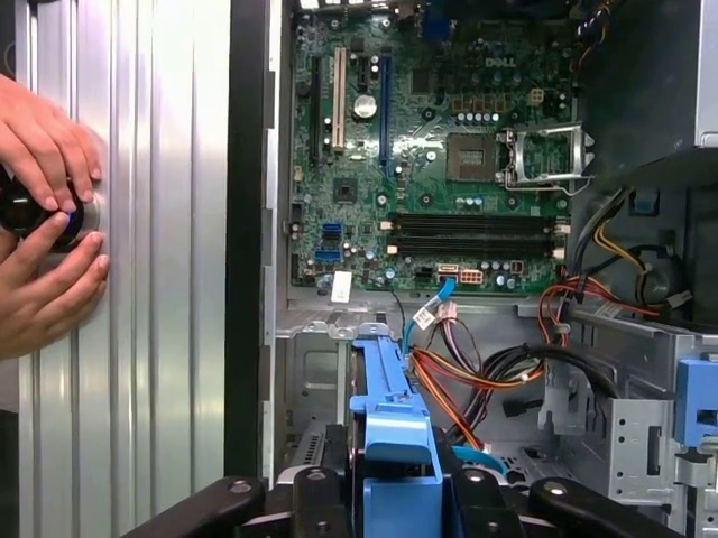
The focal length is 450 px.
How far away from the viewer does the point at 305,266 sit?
0.40 meters

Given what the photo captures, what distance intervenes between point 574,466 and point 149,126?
0.49 meters

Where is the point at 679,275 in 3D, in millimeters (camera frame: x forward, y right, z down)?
(389, 284, 0)

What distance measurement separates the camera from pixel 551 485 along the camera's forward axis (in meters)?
0.10

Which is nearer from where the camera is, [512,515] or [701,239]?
[512,515]

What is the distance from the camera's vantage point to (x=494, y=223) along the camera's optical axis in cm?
38.7

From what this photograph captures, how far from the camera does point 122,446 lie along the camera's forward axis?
429 mm

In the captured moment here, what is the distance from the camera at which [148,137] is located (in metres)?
0.42

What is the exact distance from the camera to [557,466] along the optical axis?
0.39 m

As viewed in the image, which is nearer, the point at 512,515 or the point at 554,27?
the point at 512,515

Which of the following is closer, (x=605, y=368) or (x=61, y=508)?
(x=605, y=368)

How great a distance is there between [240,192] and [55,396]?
0.34m

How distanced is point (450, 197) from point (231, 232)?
218mm

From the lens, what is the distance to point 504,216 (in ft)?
1.26

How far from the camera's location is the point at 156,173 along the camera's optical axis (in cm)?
42.1

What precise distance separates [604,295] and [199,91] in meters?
0.40

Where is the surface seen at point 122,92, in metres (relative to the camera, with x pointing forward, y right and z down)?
(0.419, -0.225, -0.174)
